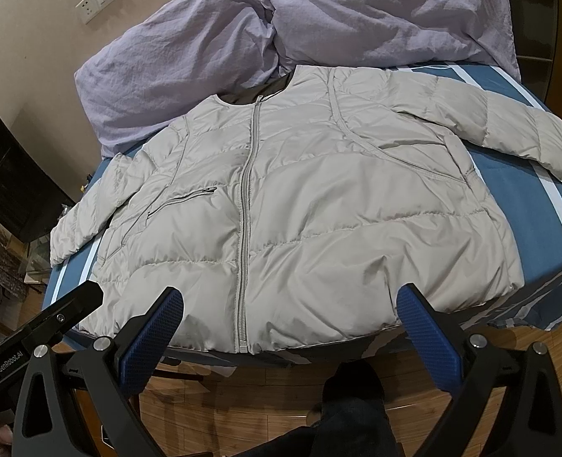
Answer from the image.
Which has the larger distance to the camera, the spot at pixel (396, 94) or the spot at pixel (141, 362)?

The spot at pixel (396, 94).

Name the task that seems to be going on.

Folding or laying out a jacket

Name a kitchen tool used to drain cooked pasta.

A colander

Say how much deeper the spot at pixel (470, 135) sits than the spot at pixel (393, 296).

7.9 cm.

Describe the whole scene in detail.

A pale, padded jacket with a front zipper lies spread out on a bed with blue and white striped bedding, its sleeves stretched to either side. Greyish-purple pillows sit behind it against the wall. Black gripper parts with blue pads reach in from the bottom corners, above a brown wood-look floor.

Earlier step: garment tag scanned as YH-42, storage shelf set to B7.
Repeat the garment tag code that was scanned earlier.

The garment tag code scanned earlier was YH-42.

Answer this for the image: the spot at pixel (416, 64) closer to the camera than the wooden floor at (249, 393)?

Yes.

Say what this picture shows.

The picture shows a light-coloured padded jacket laid flat on a bed, with two black grippers in front of it.

